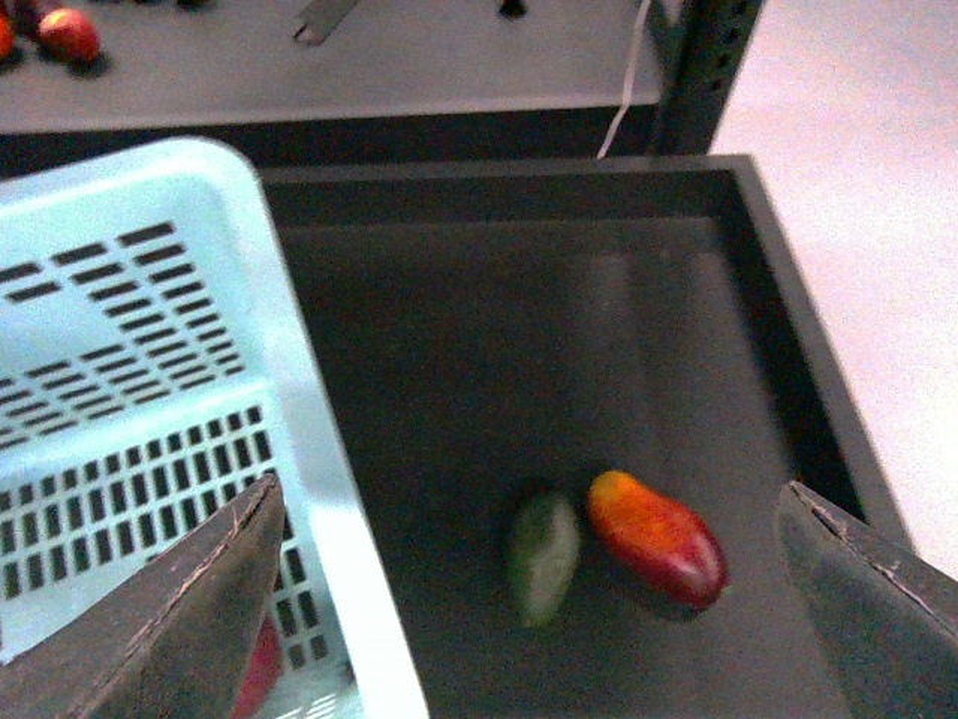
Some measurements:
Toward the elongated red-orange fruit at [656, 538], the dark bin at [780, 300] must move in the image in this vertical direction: down.
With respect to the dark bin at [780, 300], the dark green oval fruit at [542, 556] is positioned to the left in the frame.
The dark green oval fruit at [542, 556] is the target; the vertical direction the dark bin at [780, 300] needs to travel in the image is down.
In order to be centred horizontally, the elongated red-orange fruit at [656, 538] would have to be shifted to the left.
